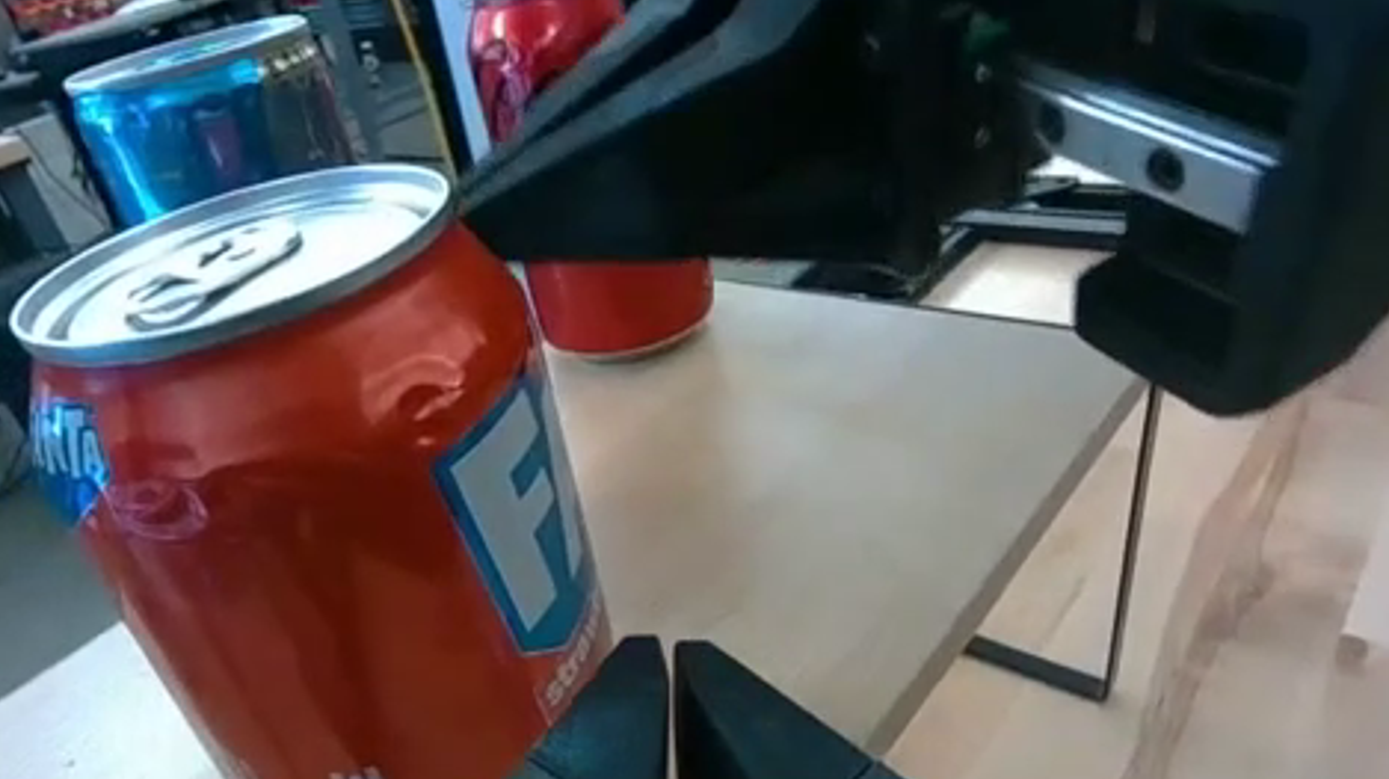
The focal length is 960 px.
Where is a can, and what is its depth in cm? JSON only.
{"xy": [321, 549], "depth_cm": 10.1}
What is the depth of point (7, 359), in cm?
205.0
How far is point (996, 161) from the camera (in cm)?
15.5
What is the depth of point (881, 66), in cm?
14.6
